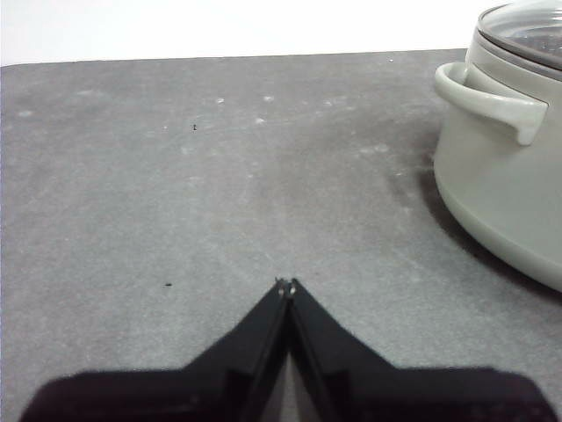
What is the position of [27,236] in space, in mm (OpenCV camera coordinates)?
(-199, 19, 306)

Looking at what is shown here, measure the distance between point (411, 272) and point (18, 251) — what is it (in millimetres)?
284

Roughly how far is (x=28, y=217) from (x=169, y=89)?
303mm

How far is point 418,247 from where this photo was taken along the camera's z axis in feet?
0.984

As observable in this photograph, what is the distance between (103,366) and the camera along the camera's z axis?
220 mm

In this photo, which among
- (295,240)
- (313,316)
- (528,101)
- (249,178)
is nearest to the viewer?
(313,316)

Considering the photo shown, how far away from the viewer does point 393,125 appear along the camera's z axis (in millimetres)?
473

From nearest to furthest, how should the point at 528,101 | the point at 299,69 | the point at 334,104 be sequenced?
the point at 528,101, the point at 334,104, the point at 299,69

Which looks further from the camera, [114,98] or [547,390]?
[114,98]

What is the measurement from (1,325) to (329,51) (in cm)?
64.8

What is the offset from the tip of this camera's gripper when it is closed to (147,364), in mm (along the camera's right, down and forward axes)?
(-77, 58, 88)

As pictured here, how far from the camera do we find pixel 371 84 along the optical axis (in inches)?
22.92

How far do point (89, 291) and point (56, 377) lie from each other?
2.40 inches

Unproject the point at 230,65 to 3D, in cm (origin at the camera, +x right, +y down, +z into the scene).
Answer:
(-9.4, -24.0, 65.7)

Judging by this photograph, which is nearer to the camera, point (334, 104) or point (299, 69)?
point (334, 104)

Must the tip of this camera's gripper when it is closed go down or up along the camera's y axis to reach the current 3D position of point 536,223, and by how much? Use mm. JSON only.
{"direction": "up", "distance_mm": 20}

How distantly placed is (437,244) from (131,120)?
0.376m

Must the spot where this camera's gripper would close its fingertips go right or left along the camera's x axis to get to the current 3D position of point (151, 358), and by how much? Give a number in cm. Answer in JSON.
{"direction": "left", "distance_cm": 7.6}

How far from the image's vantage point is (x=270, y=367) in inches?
3.71

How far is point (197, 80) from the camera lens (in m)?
0.595

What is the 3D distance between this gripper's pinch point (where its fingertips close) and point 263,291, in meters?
0.134

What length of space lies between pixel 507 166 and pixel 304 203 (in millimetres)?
158

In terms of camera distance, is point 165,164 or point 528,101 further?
point 165,164

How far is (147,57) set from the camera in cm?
68.9

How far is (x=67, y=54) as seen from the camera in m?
0.670

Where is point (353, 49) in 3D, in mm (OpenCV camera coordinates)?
(119, -293, 725)

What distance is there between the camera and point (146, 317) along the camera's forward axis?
246 millimetres
